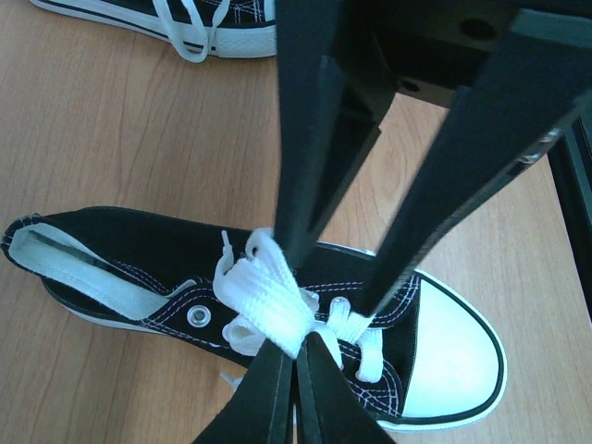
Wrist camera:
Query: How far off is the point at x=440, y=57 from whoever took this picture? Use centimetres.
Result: 10.4 centimetres.
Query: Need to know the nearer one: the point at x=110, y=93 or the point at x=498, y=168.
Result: The point at x=498, y=168.
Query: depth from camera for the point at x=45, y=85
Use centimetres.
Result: 26.1 centimetres.
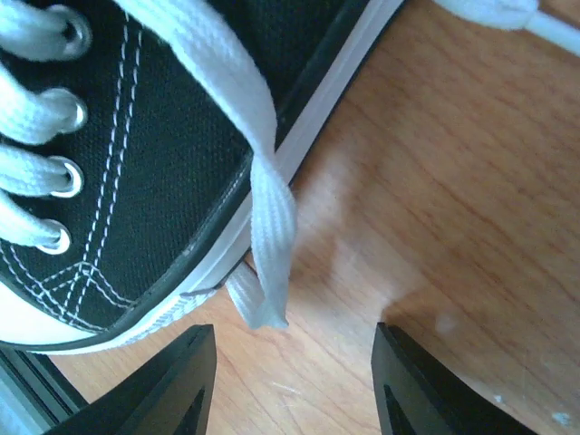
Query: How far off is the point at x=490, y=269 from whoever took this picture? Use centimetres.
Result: 7.8 centimetres.
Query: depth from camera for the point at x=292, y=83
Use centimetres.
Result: 6.2 centimetres.
